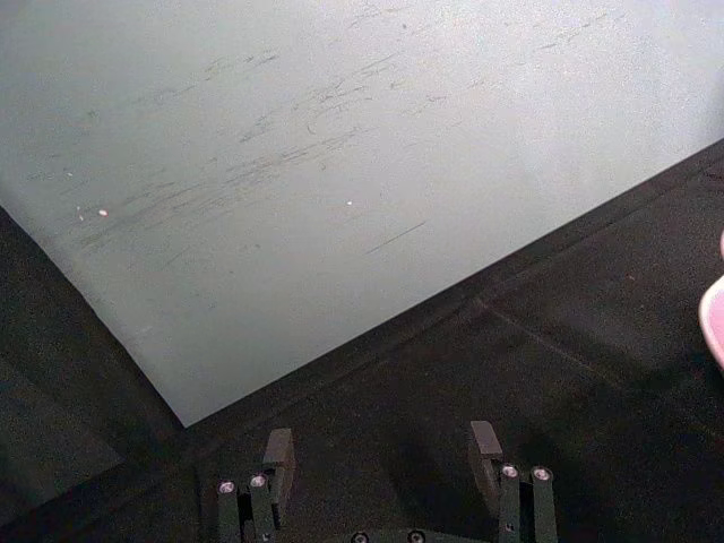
point (686, 424) vs point (467, 51) farther:
Point (467, 51)
viewer distance to point (255, 129):
640 millimetres
extra depth of point (393, 203) over point (91, 274):
117 millimetres
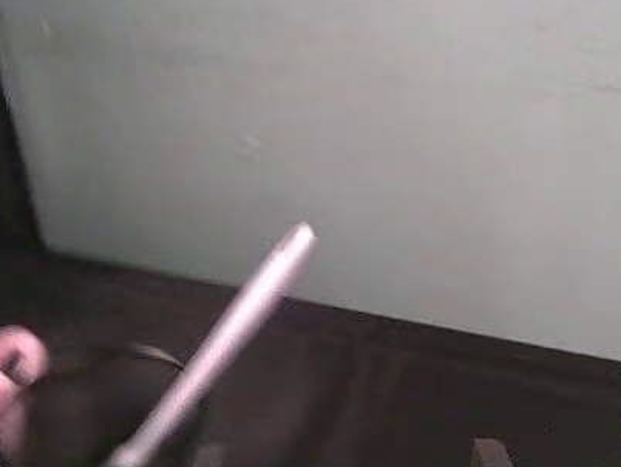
point (558, 82) vs point (204, 81) farther:
Point (204, 81)
viewer distance to point (410, 463):
360 millimetres
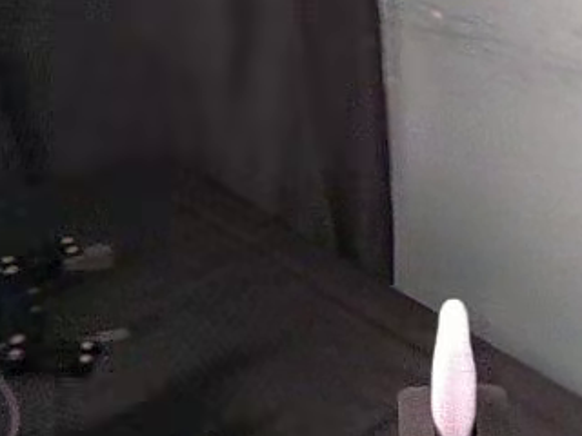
point (464, 106) vs point (404, 258) farther:
Point (404, 258)
viewer distance to point (306, 300):
696 millimetres
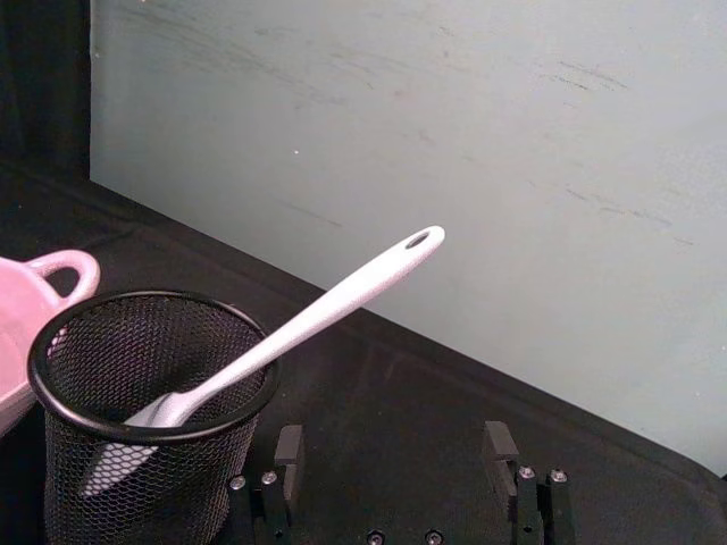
point (708, 151) vs point (369, 211) farther:
Point (369, 211)
viewer distance to point (680, 83):
555 millimetres
